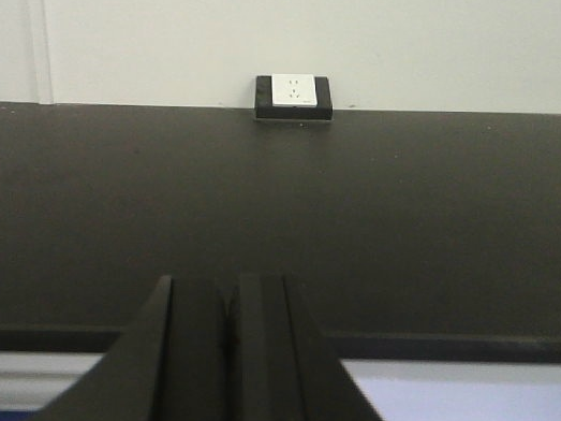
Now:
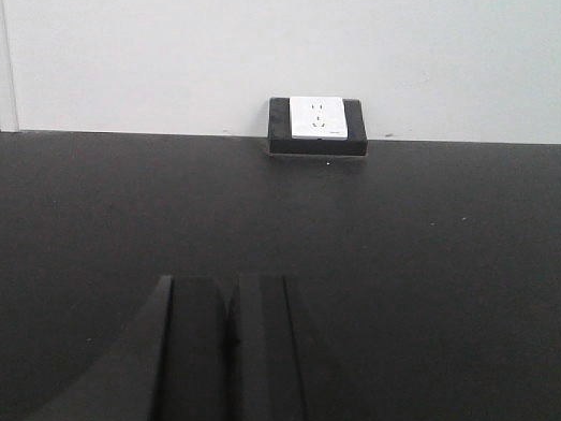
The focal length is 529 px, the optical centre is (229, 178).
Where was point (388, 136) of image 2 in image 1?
[351, 107]
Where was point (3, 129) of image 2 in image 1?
[41, 102]
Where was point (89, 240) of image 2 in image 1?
[124, 168]
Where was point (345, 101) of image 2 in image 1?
[316, 78]
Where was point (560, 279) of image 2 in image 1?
[453, 188]
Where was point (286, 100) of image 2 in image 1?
[269, 77]
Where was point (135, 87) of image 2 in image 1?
[148, 67]
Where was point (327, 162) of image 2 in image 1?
[301, 125]
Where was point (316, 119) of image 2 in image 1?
[293, 92]
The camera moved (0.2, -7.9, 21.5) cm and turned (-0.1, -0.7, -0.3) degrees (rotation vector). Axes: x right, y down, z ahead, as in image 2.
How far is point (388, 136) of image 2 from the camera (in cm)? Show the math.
Match in image 1: (351, 107)
Lens distortion: small
Corrected for the turn = (351, 107) rotated by (0.1, 0.7, 0.3) degrees = (358, 107)
Parallax in x = 358 − 388 = -30 px
Pixels from centre = 358 − 229 = 129 px
Depth = (focal length × move right − pixels from centre × move ahead) / parallax = (529 × 0.2 − 129 × 21.5) / (-30) = (105.8 − 2773.5) / (-30) = -2667.7 / (-30) = 88.9 cm
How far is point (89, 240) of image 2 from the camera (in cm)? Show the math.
Match in image 1: (124, 168)
Lens distortion: small
Corrected for the turn = (124, 168) rotated by (0.1, 0.7, 0.3) degrees = (131, 167)
Parallax in y = 167 − 240 = -73 px
Pixels from centre = 167 − 178 = -11 px
Depth = (focal length × move down − pixels from centre × move ahead) / parallax = (529 × (-7.9) − (-11) × 21.5) / (-73) = (-4179.1 − (-236.5)) / (-73) = -3942.6 / (-73) = 54.0 cm
